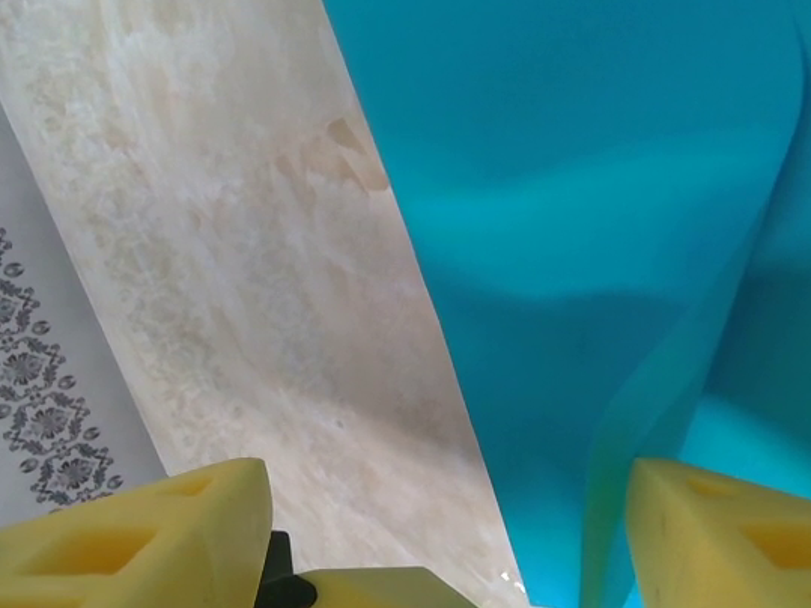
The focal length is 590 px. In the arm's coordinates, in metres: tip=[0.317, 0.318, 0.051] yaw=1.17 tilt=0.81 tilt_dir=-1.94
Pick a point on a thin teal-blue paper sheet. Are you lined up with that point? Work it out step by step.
Thin teal-blue paper sheet: pixel (593, 79)
Where the gripper would land, going straight down: (598, 372)
Offset right in the picture ≈ -0.007 m
Offset up in the picture ≈ 0.057 m
Picture right, in the arm's axes = (cos(yaw), sin(yaw)) = (cos(1.17), sin(1.17)) = (0.390, 0.921)
Picture up, in the arm's axes = (-sin(yaw), cos(yaw)) = (-0.921, 0.390)
Move = offset right × picture right + offset up × picture up = -0.007 × (0.390, 0.921) + 0.057 × (-0.921, 0.390) = (-0.055, 0.016) m
New position = tip + move = (0.317, 0.318) + (-0.055, 0.016) = (0.262, 0.334) m
Length of the move = √((-0.055)² + 0.016²) = 0.057 m
Lined up (within 0.02 m)? 0.057 ≥ 0.02, so no
